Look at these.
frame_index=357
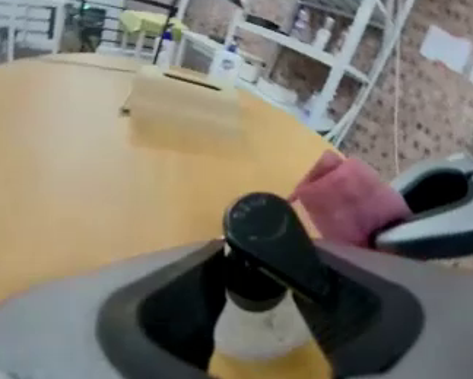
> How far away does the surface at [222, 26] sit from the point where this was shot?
About 2.15 metres
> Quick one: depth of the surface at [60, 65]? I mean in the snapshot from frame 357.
About 0.44 metres
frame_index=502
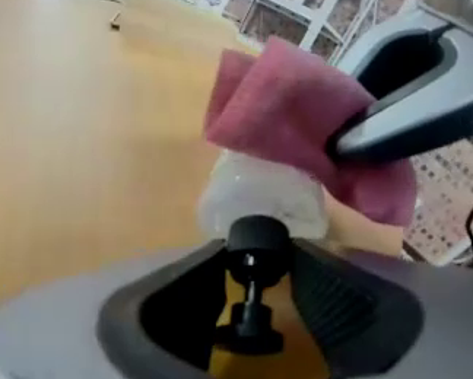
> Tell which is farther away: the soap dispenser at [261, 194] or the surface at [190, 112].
The surface at [190, 112]
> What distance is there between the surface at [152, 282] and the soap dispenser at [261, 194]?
About 0.06 metres
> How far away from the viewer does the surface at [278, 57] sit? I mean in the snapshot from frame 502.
About 0.09 metres
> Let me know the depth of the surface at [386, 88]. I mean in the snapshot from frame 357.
About 1.20 metres
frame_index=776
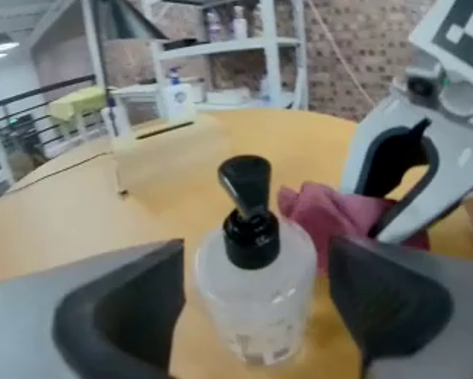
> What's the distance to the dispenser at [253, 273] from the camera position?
About 0.10 metres
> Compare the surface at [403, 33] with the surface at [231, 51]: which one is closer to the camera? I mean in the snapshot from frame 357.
The surface at [231, 51]
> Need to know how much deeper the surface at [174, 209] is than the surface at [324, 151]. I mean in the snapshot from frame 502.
About 0.04 metres
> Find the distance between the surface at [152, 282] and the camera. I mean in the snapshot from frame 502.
About 0.07 metres
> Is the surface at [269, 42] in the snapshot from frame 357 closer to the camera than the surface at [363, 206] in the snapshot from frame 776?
No
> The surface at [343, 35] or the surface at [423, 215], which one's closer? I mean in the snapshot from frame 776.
The surface at [423, 215]
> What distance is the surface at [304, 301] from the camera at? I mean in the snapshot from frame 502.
About 0.10 metres
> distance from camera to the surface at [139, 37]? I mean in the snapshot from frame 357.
About 1.81 metres
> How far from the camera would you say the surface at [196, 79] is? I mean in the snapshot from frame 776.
About 1.90 metres
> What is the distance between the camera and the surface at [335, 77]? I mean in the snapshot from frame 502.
About 0.09 metres
